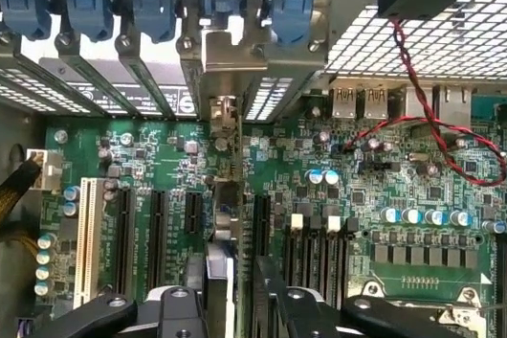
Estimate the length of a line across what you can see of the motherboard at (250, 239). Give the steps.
Real span ≈ 27.2 cm
Opposite edges: (39, 239), (497, 239)
Span in pixels = 497 - 39 = 458 px
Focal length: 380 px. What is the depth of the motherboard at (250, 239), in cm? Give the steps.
Distance = focal length · real span / span in pixels = 380 · 27.2 / 458 = 22.6 cm
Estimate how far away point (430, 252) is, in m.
0.215
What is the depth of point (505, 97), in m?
0.214
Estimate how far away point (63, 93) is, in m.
0.177
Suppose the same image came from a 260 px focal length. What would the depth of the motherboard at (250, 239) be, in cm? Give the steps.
Distance = focal length · real span / span in pixels = 260 · 27.2 / 458 = 15.4 cm
